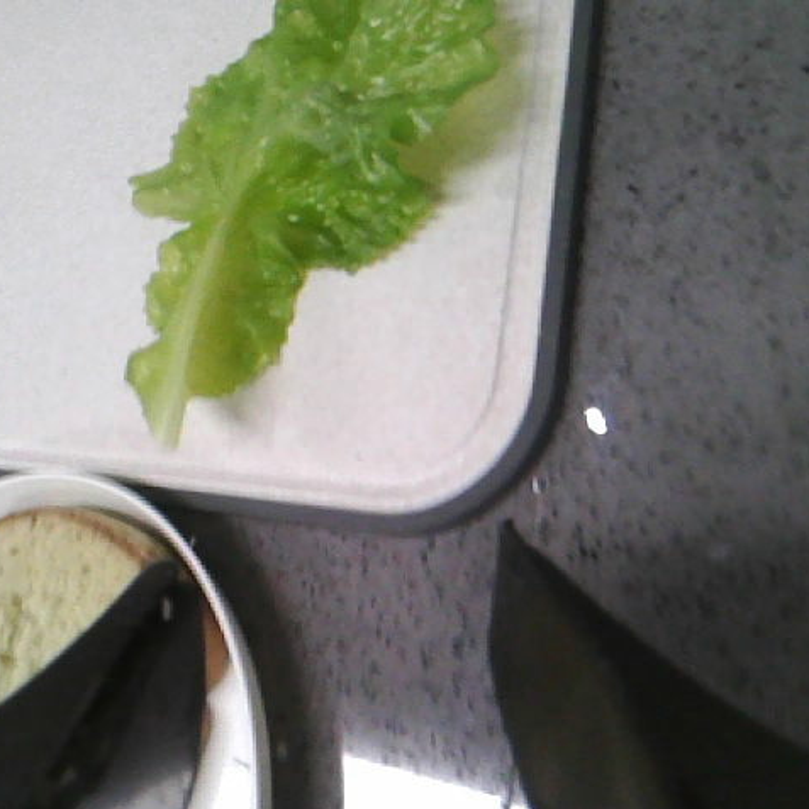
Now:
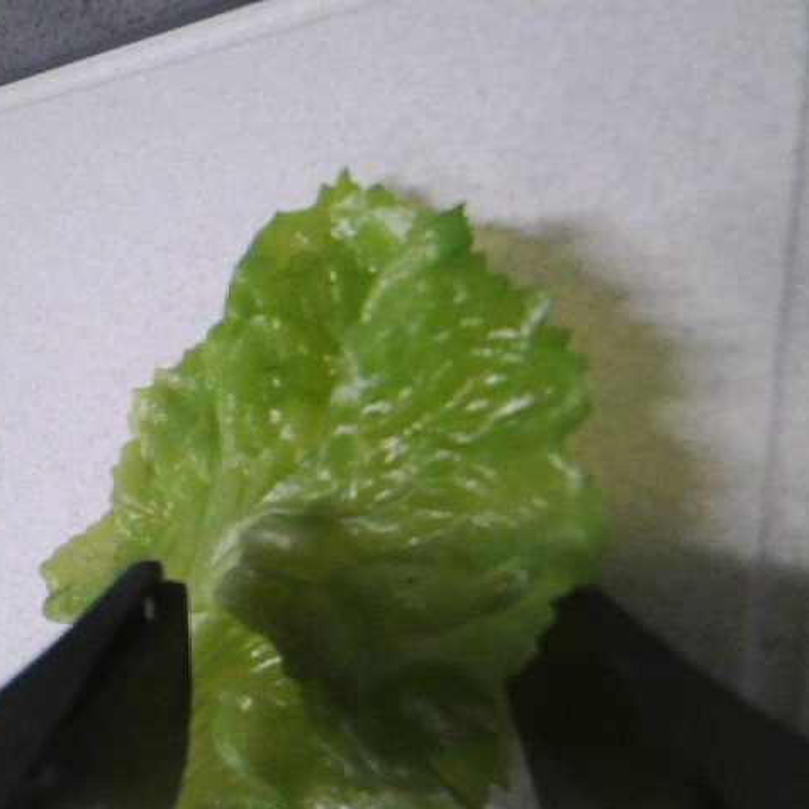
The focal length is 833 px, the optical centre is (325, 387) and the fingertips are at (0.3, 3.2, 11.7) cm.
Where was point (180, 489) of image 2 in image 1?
[226, 133]
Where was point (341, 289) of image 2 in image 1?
[345, 6]
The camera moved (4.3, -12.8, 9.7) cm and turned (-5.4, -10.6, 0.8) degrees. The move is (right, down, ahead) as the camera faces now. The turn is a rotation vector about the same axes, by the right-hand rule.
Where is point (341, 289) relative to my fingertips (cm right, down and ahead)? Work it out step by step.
Match in image 1: (345, 6)
Lens distortion: small
With the camera's turn undone = (345, 6) rotated by (5.4, 10.6, -0.8) degrees = (500, -105)
Parallax in y = -105 − 289 = -394 px
Pixels from centre = -105 − 387 = -492 px
Depth = (focal length × move down − pixels from centre × move ahead) ÷ parallax = (833 × (-12.8) − (-492) × 9.7) ÷ (-394) = (-10662.4 − (-4772.4)) ÷ (-394) = -5890 ÷ (-394) = 14.9 cm
Right of the camera = (x − centre x) × depth ÷ focal length = (341 − 325) × 14.9 ÷ 833 = 0.3 cm
Down from the camera = (y − centre y) × depth ÷ focal length = (289 − 387) × 14.9 ÷ 833 = -1.8 cm
From the fingertips = (right, down, depth) − fingertips = (0.3, -1.8, 14.9) − (0.3, 3.2, 11.7) = (0.0, -5.0, 3.2) cm
Is that point where the fingertips would close? no
